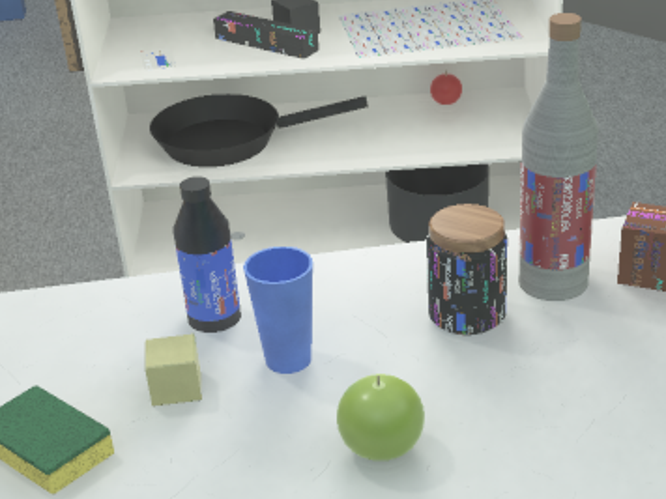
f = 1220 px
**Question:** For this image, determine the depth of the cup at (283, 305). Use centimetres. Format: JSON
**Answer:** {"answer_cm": 116.7}

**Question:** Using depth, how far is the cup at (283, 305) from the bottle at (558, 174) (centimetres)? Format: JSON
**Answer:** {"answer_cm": 30.6}

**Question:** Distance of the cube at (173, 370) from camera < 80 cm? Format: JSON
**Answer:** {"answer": false}

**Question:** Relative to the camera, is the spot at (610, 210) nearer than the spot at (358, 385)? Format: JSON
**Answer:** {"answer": false}

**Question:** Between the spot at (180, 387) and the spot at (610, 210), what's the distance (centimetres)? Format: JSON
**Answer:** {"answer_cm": 182.3}

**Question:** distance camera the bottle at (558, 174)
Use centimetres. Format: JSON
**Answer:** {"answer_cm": 121.7}

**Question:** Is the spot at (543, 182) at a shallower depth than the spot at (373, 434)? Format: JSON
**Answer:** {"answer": false}

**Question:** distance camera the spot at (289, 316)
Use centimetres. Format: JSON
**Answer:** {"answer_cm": 117.6}

